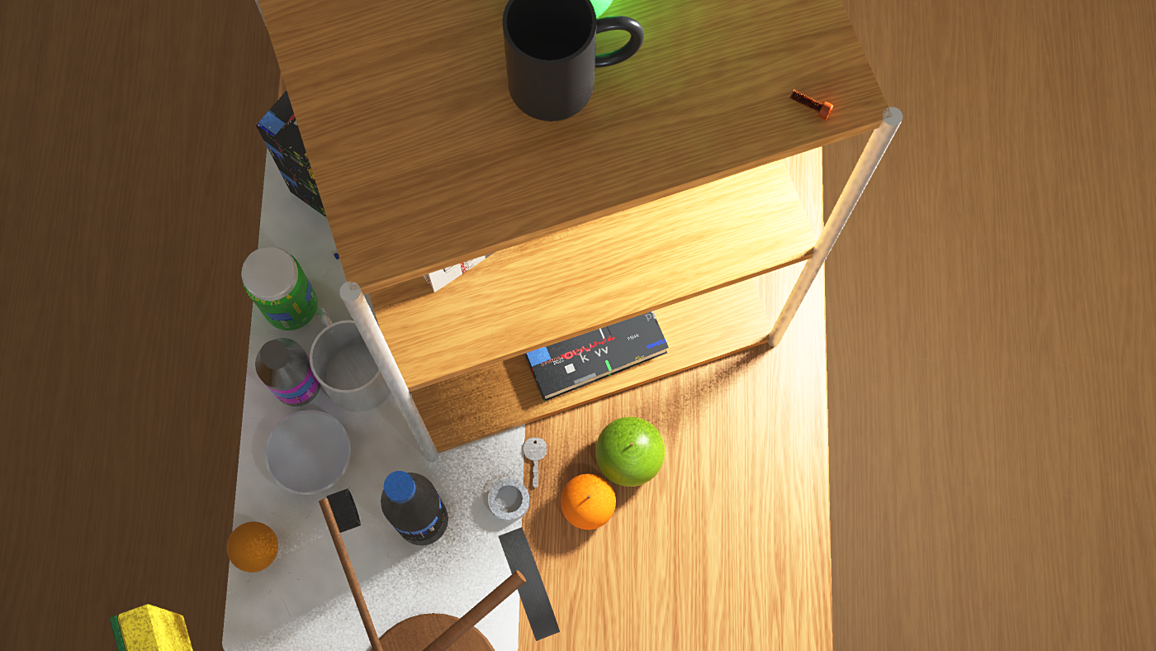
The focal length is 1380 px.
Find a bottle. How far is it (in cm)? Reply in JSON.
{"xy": [414, 507], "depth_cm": 141.8}
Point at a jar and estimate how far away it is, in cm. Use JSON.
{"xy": [279, 287], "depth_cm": 153.2}
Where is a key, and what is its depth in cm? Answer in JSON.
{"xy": [535, 454], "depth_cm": 160.9}
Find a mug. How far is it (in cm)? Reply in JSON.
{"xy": [558, 40], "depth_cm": 105.2}
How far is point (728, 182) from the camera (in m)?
1.363
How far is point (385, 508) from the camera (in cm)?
144.3
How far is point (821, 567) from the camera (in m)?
1.580
